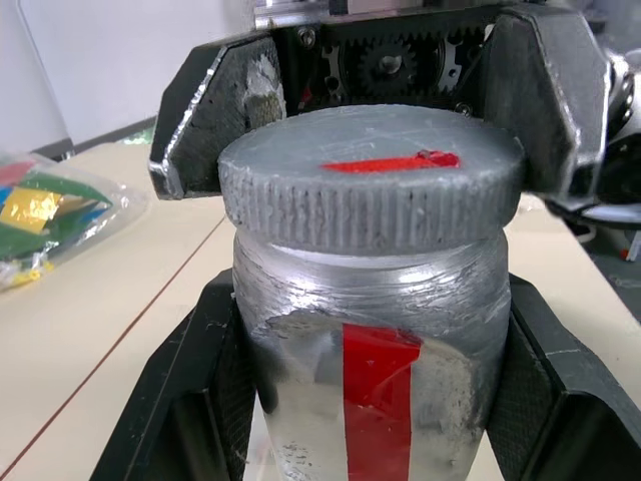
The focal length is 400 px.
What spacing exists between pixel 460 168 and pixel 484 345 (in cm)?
2.9

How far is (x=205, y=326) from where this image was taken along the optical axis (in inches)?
2.66

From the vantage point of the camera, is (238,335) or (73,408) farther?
(73,408)

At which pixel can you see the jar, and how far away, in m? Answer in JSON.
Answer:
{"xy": [372, 341], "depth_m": 0.059}

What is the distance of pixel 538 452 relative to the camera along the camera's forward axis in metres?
0.061

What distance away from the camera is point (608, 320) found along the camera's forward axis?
0.918ft

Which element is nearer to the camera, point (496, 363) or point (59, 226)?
point (496, 363)

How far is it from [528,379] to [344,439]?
33 millimetres

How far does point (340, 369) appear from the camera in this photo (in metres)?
0.062

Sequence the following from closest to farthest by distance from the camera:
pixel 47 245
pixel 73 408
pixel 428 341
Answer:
pixel 428 341, pixel 73 408, pixel 47 245

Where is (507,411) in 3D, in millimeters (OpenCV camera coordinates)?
(33, 30, 69)

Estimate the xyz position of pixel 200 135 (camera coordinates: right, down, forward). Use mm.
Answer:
(-18, -16, 60)

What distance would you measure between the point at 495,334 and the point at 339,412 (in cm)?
2.9

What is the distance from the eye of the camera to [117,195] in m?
0.412

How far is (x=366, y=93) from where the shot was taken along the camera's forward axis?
0.105m

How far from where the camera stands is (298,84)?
0.103 metres

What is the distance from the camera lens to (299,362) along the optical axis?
0.065 metres

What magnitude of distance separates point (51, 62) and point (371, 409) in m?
0.847
